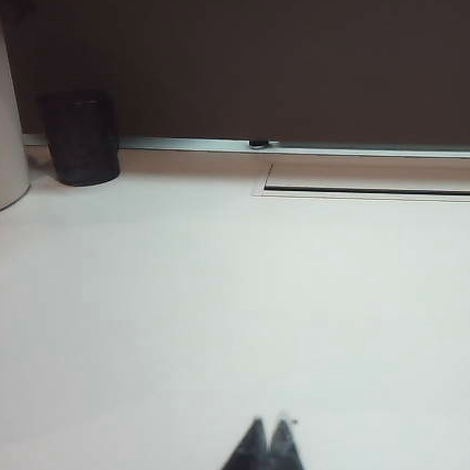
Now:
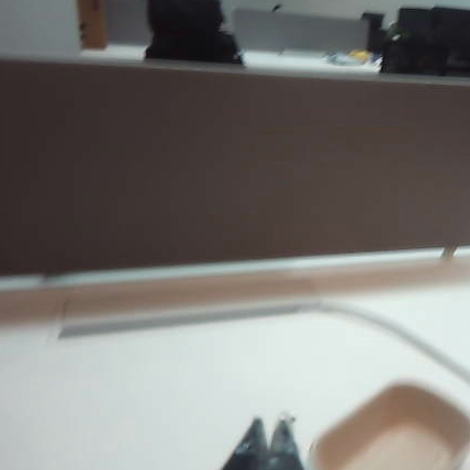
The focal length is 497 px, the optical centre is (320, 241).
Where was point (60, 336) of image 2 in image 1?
[265, 189]
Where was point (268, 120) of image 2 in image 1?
out of view
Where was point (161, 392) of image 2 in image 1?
[372, 245]
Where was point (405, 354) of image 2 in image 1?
out of view
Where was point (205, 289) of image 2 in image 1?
[418, 168]
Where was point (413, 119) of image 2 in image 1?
out of view
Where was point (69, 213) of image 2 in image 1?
[282, 64]
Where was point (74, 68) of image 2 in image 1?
out of view
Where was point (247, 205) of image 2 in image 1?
out of view
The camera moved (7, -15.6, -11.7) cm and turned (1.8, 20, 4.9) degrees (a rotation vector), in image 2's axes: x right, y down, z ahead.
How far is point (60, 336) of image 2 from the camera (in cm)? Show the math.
In image 1: (265, 189)
Lens distortion: small
Without the rotation = (265, 189) rotated by (-1.8, -20, -4.9) degrees = (71, 213)
Shift in y = 213 − 336 = -123 px
Pixels from centre = 213 − 241 = -28 px
Depth = (focal length × move down − pixels from centre × move ahead) / shift = (497 × (-15.6) − (-28) × (-11.7)) / (-123) = (-7753.2 − 327.6) / (-123) = -8080.8 / (-123) = 65.7 cm
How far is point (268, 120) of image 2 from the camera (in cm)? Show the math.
In image 1: out of view, so can't triangulate
Depth ≈ 73.5 cm
